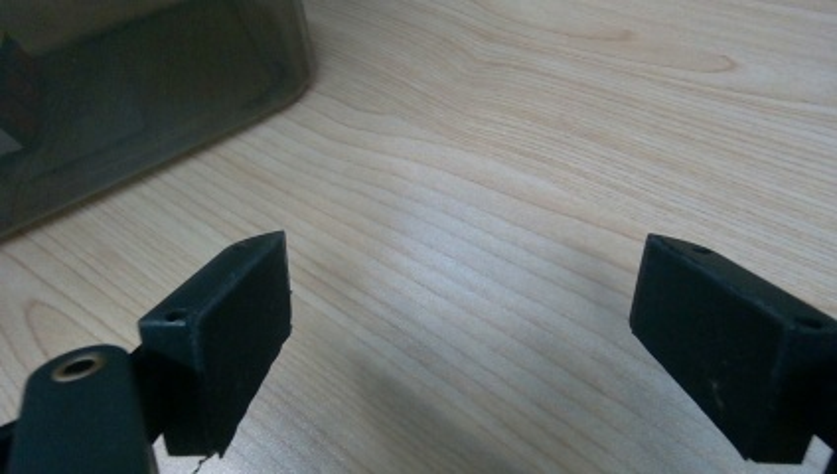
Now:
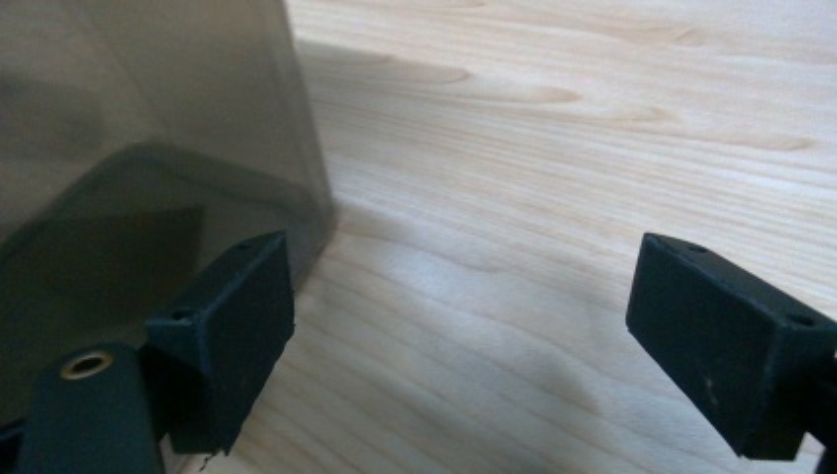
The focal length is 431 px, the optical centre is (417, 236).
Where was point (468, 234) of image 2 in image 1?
[786, 259]
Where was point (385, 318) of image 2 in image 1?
hidden
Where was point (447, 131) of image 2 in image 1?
[724, 130]
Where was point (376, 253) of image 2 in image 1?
hidden
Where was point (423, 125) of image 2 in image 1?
[692, 120]
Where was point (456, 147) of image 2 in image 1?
[741, 151]
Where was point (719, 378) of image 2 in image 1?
on the gripper
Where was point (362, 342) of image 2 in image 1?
hidden
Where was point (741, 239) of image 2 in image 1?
out of view
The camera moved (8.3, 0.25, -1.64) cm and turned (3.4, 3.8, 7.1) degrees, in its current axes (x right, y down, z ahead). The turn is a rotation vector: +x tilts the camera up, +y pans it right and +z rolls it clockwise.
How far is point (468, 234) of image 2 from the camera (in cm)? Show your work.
Match in image 1: (786, 259)
Lens distortion: small
With the camera's turn undone = (786, 259) rotated by (-3.4, -3.8, -7.1) degrees = (741, 241)
Shift in x = 741 - 468 = 273 px
Pixels from centre = 741 - 417 = 324 px
Depth = (focal length × move right - pixels from centre × move ahead) / shift = (431 × 8.3 - 324 × (-1.64)) / 273 = (3577.3 - (-531.36)) / 273 = 4108.66 / 273 = 15.1 cm
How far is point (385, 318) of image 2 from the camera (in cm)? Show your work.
Match in image 1: hidden, so can't triangulate
Depth ≈ 13.4 cm
